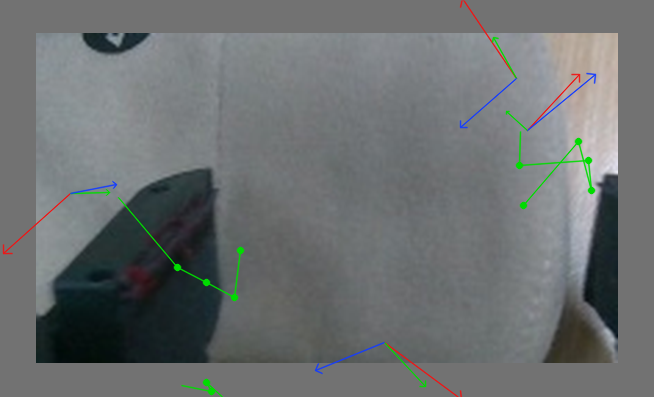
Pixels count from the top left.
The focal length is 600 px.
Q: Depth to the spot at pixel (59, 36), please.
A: ~116 mm
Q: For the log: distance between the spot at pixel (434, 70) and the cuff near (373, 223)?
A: ~28 mm
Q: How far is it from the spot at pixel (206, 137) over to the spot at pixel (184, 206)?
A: ~26 mm
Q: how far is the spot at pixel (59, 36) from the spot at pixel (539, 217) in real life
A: ~94 mm
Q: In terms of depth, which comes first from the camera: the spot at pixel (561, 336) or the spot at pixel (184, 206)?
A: the spot at pixel (184, 206)
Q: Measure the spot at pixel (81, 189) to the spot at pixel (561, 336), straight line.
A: ~88 mm
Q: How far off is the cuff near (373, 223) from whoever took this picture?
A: ~103 mm
